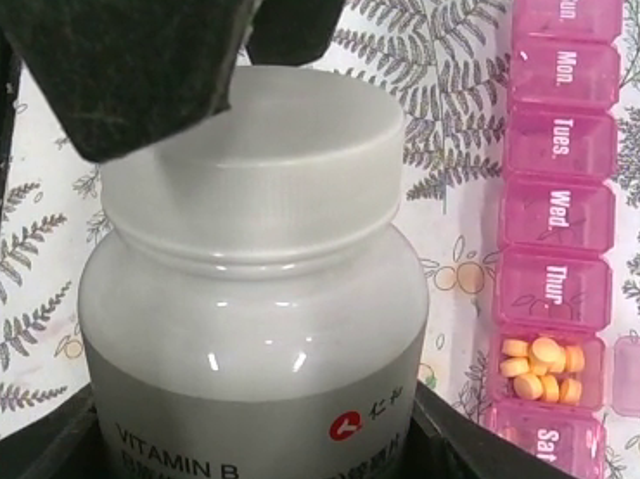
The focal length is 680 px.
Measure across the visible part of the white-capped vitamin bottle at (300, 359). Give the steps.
Physical span ≈ 4.5 cm
Edge pixels: (89, 359), (419, 359)
Apparent span = 419 - 89 = 330 px
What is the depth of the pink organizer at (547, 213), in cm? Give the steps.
Physical span ≈ 4.1 cm
Edge pixels: (500, 210), (615, 222)
Apparent span = √((615 - 500)² + (222 - 210)²) = 116 px
Depth = focal length · physical span / apparent span = 680 · 4.1 / 116 = 24.0 cm
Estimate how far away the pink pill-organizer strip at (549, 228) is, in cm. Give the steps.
Physical span ≈ 4.1 cm
Edge pixels: (499, 226), (614, 231)
Apparent span = √((614 - 499)² + (231 - 226)²) = 115 px
Depth = focal length · physical span / apparent span = 680 · 4.1 / 115 = 24.2 cm
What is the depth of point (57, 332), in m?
0.277
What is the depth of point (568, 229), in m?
0.246
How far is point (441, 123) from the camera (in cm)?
28.2
